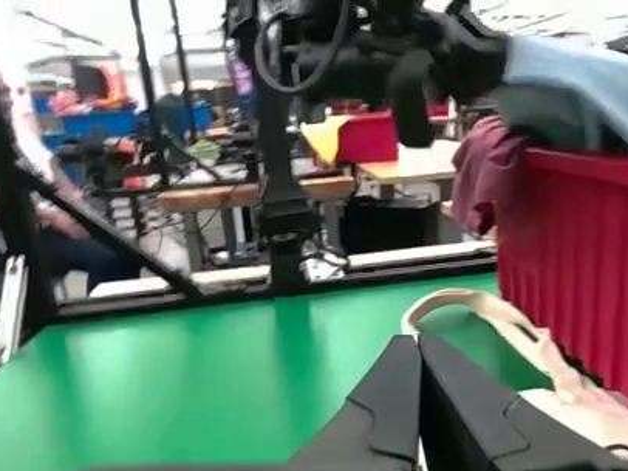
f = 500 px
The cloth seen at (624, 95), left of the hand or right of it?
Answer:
Right.
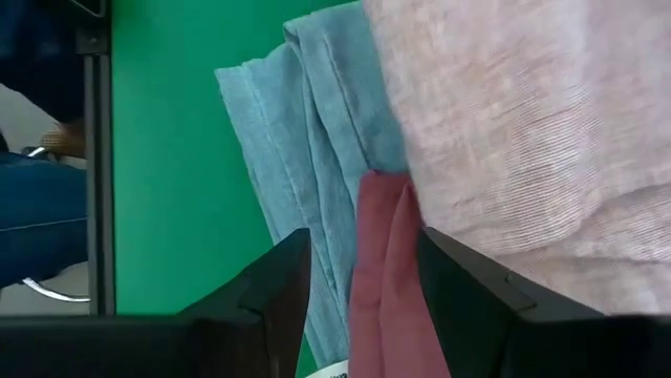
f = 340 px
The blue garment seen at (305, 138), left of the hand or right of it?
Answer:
Left.
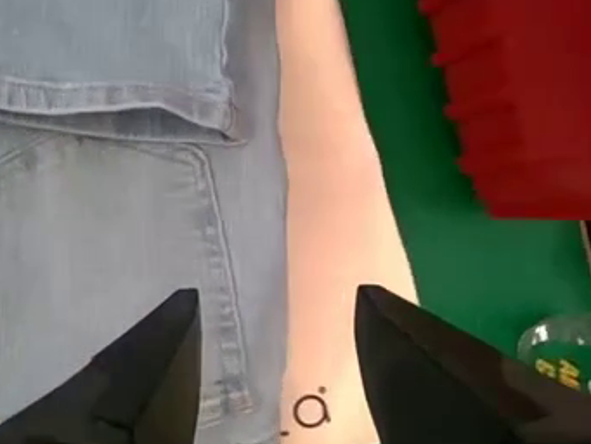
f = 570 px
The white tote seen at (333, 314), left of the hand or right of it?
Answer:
Right.
